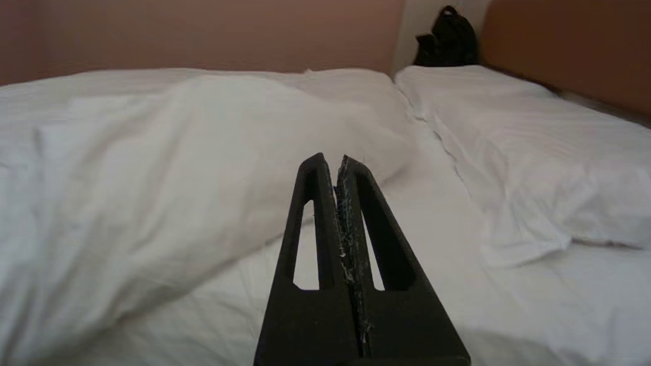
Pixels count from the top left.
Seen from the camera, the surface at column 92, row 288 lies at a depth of 458 millimeters.
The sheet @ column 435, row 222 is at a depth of 653 millimeters.
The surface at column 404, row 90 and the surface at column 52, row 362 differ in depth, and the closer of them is the surface at column 52, row 362.
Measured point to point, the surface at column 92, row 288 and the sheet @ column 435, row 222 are 498 millimeters apart.
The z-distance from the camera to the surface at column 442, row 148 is 1020 millimeters.
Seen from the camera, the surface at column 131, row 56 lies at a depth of 2835 millimeters.
